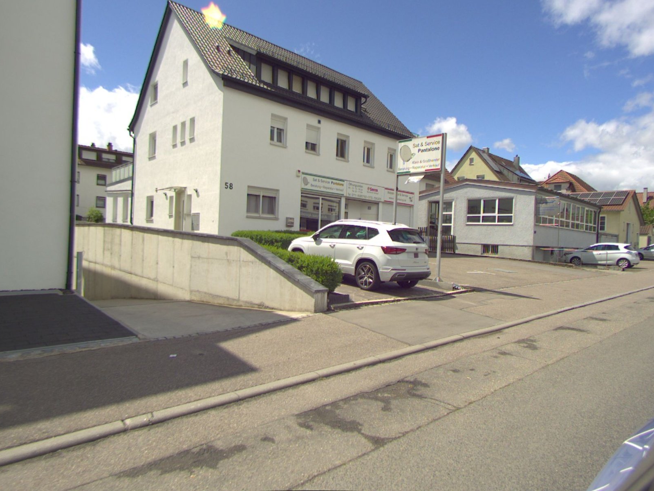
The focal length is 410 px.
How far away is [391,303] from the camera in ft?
27.6

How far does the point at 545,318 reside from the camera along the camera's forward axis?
824 cm

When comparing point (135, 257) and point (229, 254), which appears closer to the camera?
point (229, 254)

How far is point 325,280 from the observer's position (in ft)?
25.6

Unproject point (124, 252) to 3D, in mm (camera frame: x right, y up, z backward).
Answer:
(-8056, -266, -15777)

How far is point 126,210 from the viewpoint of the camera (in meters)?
27.0

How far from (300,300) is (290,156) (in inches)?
492

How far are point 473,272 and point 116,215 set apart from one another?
78.2 ft

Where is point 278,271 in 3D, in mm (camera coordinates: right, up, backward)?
(-987, -516, -8232)

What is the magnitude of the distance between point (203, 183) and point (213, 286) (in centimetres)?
861

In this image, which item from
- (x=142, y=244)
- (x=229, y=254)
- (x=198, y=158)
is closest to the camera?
(x=229, y=254)

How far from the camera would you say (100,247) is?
723 inches

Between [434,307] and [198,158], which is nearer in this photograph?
[434,307]

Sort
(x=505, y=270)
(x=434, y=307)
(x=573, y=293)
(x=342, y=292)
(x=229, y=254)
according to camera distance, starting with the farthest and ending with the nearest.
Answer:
1. (x=505, y=270)
2. (x=573, y=293)
3. (x=229, y=254)
4. (x=342, y=292)
5. (x=434, y=307)

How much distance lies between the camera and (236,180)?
1710cm

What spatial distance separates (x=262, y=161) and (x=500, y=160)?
42518 millimetres

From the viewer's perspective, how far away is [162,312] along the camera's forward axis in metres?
8.20

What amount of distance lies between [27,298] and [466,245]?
26.7 meters

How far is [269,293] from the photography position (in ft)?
27.7

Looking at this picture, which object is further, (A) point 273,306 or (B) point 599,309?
(B) point 599,309

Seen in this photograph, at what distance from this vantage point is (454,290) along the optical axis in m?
10.5

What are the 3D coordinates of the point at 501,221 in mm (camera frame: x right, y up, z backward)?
(11604, 1573, -27498)

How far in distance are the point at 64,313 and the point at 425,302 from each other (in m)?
6.84
